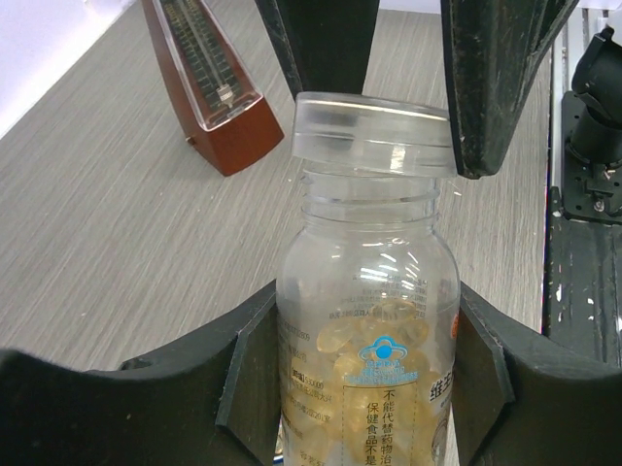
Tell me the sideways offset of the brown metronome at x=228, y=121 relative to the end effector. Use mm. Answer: 154 mm left
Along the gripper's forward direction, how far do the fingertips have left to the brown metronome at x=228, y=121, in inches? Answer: roughly 12.2 in
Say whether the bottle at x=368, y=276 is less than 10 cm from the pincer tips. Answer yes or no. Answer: yes
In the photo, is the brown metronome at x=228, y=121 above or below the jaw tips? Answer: above
